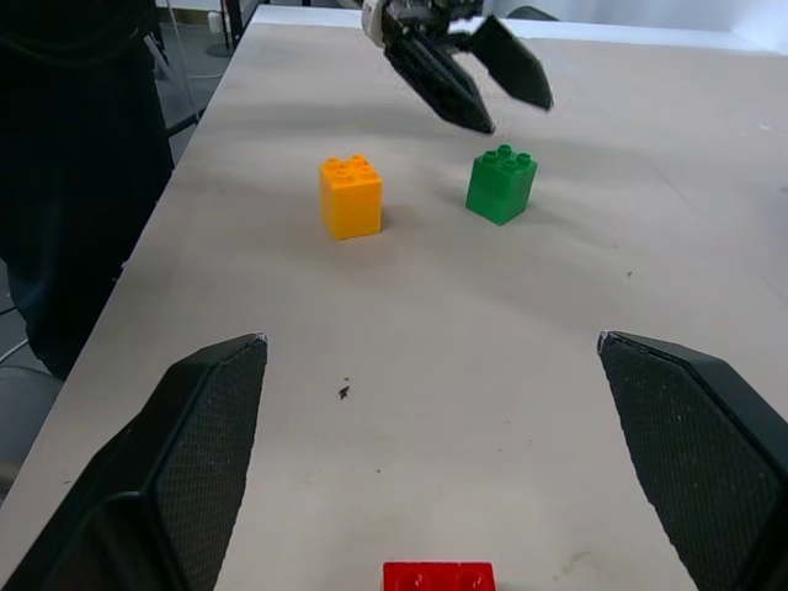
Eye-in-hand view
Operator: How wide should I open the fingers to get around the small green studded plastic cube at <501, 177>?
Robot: 0.042 meters
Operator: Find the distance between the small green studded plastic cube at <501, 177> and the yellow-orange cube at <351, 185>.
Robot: 0.101 meters
